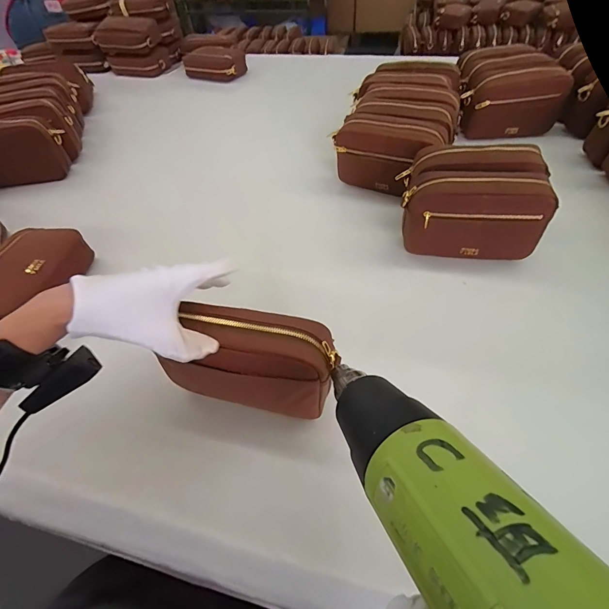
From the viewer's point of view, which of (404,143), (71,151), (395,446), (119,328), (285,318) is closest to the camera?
(395,446)

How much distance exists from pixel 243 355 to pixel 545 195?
42.9 centimetres

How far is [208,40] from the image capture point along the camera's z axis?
1143 mm

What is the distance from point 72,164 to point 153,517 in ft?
2.638

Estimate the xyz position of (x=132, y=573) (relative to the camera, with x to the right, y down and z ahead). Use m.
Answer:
(-0.219, 0.341, 0.446)

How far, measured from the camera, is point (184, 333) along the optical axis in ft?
1.099

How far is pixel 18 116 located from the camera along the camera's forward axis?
0.715 metres

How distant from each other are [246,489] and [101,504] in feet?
0.513

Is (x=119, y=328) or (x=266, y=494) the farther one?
(x=266, y=494)

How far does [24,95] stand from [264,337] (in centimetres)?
87.1

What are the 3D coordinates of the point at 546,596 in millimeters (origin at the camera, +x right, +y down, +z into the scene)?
(83, 100, 121)

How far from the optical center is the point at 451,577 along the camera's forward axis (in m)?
0.143

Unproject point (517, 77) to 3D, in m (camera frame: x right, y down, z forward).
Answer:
(0.403, -0.429, 0.664)

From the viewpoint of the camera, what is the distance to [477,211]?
1.579 feet

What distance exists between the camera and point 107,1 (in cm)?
112.8

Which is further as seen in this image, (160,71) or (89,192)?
(160,71)

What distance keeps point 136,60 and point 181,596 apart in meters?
1.372

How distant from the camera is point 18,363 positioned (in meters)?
0.311

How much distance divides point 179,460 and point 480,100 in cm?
82.1

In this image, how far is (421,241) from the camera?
1.742 ft

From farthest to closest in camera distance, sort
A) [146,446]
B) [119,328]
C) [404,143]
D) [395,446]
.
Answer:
[404,143] → [146,446] → [119,328] → [395,446]

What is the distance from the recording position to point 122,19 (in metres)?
1.121

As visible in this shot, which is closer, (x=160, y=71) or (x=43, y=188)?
(x=43, y=188)
